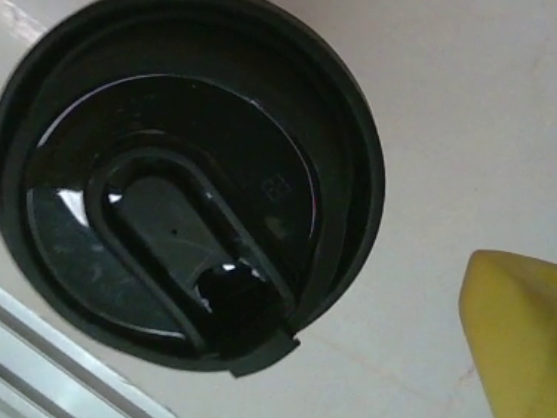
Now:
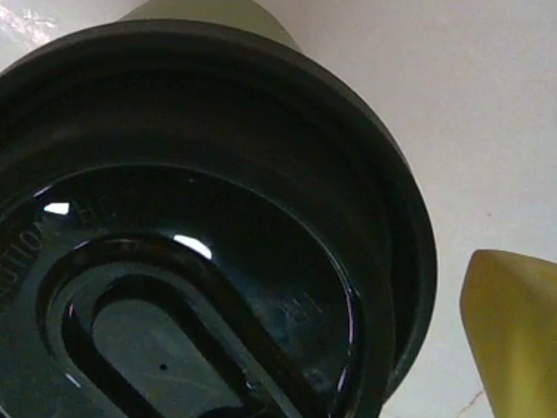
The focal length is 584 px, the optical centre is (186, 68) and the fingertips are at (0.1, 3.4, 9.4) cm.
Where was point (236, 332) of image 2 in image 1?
[226, 201]
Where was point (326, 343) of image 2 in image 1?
[293, 214]
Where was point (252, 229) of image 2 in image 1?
[238, 123]
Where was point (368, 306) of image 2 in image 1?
[323, 176]
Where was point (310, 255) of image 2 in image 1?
[280, 145]
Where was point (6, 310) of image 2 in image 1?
[59, 189]
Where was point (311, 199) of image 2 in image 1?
[276, 100]
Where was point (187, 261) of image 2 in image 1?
[192, 147]
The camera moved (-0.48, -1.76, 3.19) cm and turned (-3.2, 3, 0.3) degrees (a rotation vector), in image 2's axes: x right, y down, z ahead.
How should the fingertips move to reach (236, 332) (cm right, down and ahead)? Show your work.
Match in image 1: (226, 201)
Lens distortion: small
With the camera's turn undone = (226, 201) rotated by (3.2, -3, -0.3) degrees = (196, 167)
Disparity in y = 167 - 332 = -165 px
Pixels from centre = 167 - 68 = 99 px
Depth = (focal length * move down - pixels from centre * move ahead) / disparity = (584 * (-1.76) - 99 * 3.19) / (-165) = (-1027.84 - 315.81) / (-165) = -1343.65 / (-165) = 8.1 cm
Right of the camera = (x - centre x) * depth / focal length = (236 - 186) * 8.1 / 584 = 0.7 cm
Down from the camera = (y - centre y) * depth / focal length = (332 - 68) * 8.1 / 584 = 3.7 cm
Offset = (right, down, depth) - fingertips = (0.7, 3.7, 8.1) - (0.1, 3.4, 9.4) = (0.6, 0.3, -1.3) cm
Between the fingers? yes
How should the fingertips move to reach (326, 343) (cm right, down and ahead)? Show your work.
Match in image 1: (293, 214)
Lens distortion: small
With the camera's turn undone = (293, 214) rotated by (3.2, -3, -0.3) degrees = (261, 178)
Disparity in y = 178 - 343 = -165 px
Pixels from centre = 178 - 68 = 110 px
Depth = (focal length * move down - pixels from centre * move ahead) / disparity = (584 * (-1.76) - 110 * 3.19) / (-165) = (-1027.84 - 350.9) / (-165) = -1378.74 / (-165) = 8.4 cm
Right of the camera = (x - centre x) * depth / focal length = (326 - 186) * 8.4 / 584 = 2.0 cm
Down from the camera = (y - centre y) * depth / focal length = (343 - 68) * 8.4 / 584 = 4.0 cm
Offset = (right, down, depth) - fingertips = (2.0, 4.0, 8.4) - (0.1, 3.4, 9.4) = (1.9, 0.6, -1.0) cm
Between the fingers? yes
